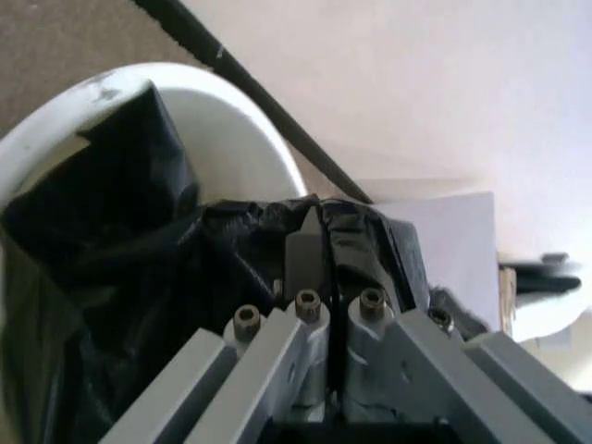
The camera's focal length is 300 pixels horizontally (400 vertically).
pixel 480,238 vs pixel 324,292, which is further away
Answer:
Pixel 480,238
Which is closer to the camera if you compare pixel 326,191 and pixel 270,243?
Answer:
Pixel 270,243
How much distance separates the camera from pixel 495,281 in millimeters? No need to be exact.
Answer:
786 mm
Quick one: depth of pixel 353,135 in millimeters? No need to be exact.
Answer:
717 mm
